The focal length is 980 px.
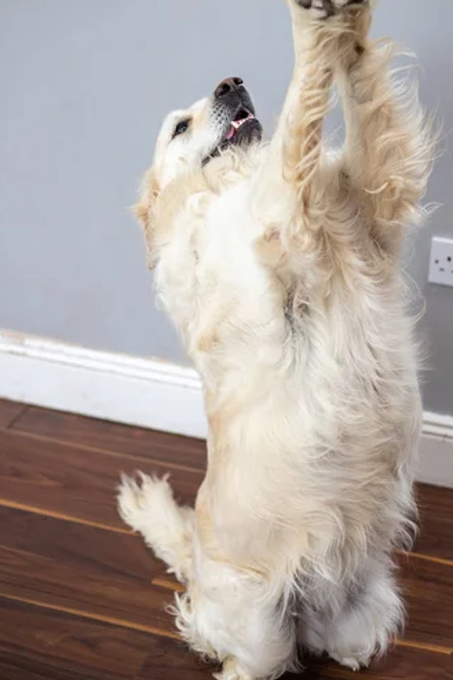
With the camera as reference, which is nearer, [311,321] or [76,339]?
[311,321]

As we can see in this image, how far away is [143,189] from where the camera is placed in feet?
5.49

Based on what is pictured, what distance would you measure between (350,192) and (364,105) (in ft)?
0.43

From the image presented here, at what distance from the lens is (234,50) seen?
193 cm

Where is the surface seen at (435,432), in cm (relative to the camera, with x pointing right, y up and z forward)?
(46, -21, 216)

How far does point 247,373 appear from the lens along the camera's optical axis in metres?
1.53

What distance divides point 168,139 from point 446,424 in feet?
3.06

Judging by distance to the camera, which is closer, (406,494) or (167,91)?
(406,494)

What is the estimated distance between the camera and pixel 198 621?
1794 millimetres

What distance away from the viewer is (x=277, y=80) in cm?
193

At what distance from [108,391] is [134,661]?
77 cm

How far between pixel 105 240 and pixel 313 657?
1.02 meters

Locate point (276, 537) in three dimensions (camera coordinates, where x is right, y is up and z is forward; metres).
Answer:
(0.08, -0.33, 1.63)

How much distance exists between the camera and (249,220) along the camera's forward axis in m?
1.43

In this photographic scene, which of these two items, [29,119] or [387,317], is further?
[29,119]

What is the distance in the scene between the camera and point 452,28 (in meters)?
1.76

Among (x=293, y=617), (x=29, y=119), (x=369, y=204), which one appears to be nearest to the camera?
(x=369, y=204)

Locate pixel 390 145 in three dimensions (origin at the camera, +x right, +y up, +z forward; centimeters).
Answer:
(24, 28, 139)

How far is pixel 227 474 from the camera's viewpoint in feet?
5.35

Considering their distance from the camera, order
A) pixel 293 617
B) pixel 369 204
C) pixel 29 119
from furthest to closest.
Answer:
pixel 29 119 > pixel 293 617 > pixel 369 204

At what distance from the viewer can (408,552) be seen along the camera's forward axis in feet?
6.72

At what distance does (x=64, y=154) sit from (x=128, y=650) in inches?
41.8

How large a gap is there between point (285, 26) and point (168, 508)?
1.01 metres
